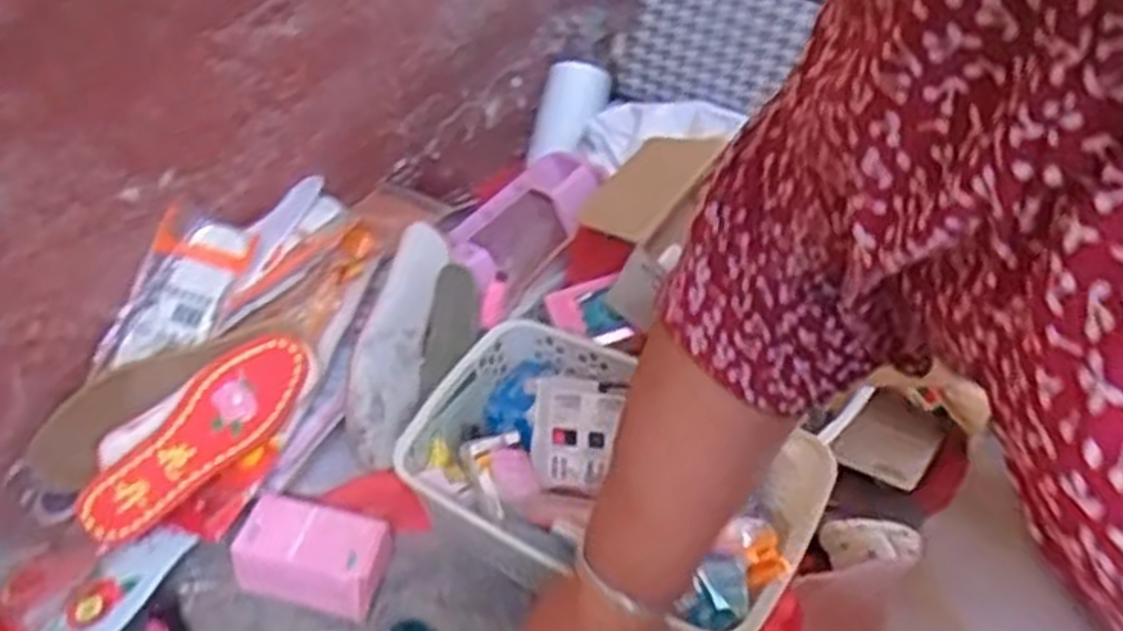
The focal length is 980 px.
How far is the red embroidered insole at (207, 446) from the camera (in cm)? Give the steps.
Opposite edges: (78, 524), (309, 347)
Actual span ~ 23.0 cm
Span in pixels = sqrt((309 - 78)**2 + (524 - 347)**2) = 291 px
Depth = focal length * actual span / span in pixels = 980 * 23.0 / 291 = 77.5 cm
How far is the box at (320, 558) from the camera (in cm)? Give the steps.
Opposite edges: (235, 533), (383, 576)
Actual span ~ 12.1 cm
Span in pixels = sqrt((383 - 235)**2 + (576 - 533)**2) = 154 px
Depth = focal length * actual span / span in pixels = 980 * 12.1 / 154 = 77.0 cm
